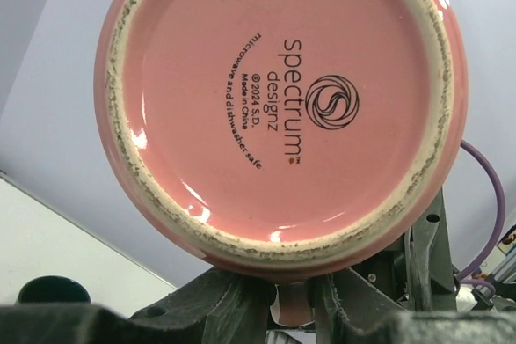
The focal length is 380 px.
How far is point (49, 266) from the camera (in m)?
0.665
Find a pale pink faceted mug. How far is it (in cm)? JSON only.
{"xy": [281, 88], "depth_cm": 8.3}
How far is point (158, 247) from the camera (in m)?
0.844
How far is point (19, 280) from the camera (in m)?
0.607
